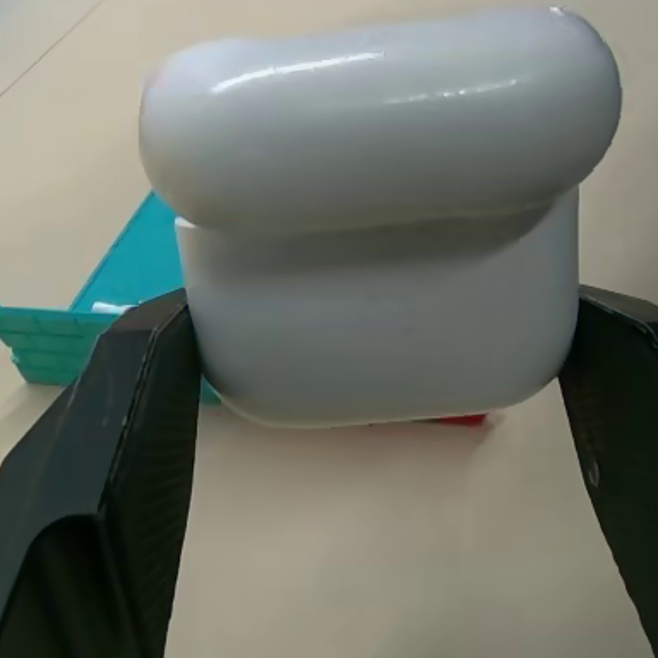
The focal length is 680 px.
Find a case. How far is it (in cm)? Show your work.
Position in the image: (381, 227)
Endpoints: (181, 244), (578, 202)
Apparent size = √((578 − 181)² + (244 − 202)²) = 399 px
Actual size ≈ 4.8 cm
Distance = focal length × actual size / apparent size = 680 × 4.8 / 399 = 8.2 cm
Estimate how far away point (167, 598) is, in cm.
7.2
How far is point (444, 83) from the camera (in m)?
0.069
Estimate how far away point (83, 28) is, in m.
0.511
